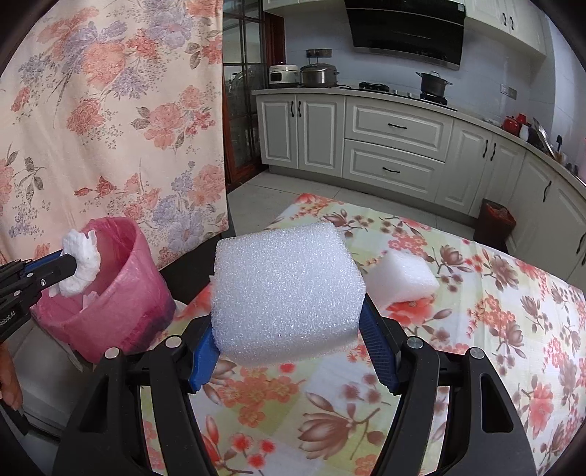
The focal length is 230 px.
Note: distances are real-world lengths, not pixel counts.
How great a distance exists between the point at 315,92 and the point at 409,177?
894 millimetres

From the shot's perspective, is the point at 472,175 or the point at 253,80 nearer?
the point at 472,175

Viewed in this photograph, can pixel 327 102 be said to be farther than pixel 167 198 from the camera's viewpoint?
Yes

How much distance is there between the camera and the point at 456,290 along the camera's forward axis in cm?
26.0

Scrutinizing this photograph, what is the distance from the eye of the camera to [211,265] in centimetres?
74.5

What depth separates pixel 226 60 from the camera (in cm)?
136.1

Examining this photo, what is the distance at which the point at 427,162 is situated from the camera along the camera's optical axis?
4.123 ft

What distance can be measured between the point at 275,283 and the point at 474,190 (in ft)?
5.511

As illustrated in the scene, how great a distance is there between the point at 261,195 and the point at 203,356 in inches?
68.12

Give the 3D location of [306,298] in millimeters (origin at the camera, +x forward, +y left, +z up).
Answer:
(93, -5, -24)

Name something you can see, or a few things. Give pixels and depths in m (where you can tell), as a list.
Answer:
- white foam block [286,289]: 0.096 m
- floral tablecloth [476,329]: 0.208 m
- small red bin [494,223]

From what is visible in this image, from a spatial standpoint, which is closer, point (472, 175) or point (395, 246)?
point (395, 246)

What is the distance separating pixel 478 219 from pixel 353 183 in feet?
3.326

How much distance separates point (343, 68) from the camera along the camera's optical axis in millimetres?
1531

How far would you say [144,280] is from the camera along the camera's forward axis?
0.246 metres

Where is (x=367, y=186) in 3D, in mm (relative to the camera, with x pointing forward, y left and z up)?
(1631, -555, 421)

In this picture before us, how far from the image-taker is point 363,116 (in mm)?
1302

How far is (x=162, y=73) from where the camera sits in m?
0.333
